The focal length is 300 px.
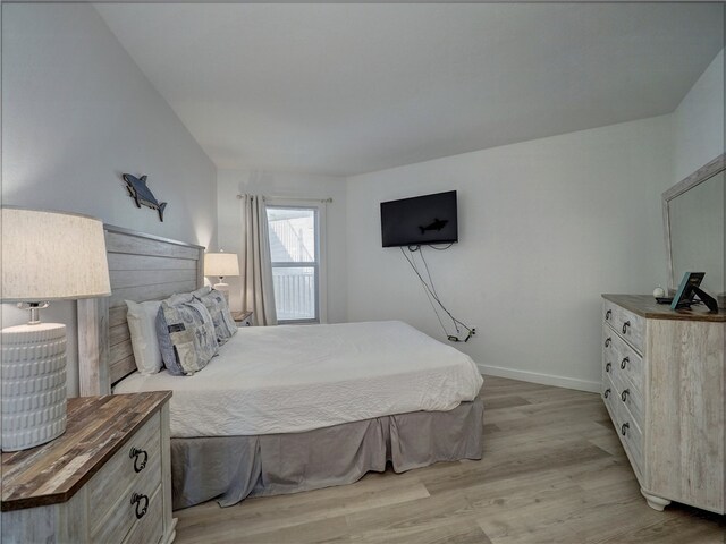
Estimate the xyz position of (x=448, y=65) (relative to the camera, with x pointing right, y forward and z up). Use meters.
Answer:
(0.55, 1.92, 1.32)

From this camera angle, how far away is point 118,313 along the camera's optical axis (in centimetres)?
157

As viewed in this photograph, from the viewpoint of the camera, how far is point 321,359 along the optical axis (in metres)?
1.85

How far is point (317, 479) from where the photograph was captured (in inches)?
64.5

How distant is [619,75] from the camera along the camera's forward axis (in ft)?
6.65

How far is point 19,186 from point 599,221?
12.6ft

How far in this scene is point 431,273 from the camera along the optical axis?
12.0ft

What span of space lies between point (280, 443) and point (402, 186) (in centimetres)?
312

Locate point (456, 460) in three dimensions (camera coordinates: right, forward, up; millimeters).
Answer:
(574, 1845, -1158)

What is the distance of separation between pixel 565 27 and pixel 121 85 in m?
2.50

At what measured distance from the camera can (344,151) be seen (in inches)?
129

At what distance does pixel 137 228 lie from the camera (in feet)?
6.37

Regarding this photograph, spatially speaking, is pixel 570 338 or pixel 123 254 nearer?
pixel 123 254

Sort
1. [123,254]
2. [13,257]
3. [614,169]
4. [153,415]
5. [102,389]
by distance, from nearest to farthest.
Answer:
[13,257]
[153,415]
[102,389]
[123,254]
[614,169]

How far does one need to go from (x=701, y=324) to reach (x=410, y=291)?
8.55 ft

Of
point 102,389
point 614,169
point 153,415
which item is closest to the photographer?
point 153,415

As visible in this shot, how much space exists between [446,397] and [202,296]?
6.17ft

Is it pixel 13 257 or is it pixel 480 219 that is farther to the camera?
pixel 480 219

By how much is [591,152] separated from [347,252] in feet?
9.39

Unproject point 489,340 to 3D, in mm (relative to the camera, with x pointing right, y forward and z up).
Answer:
(1404, 3340, -762)

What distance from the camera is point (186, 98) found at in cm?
223

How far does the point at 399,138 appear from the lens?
3004 mm

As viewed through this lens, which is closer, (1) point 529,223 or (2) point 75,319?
(2) point 75,319
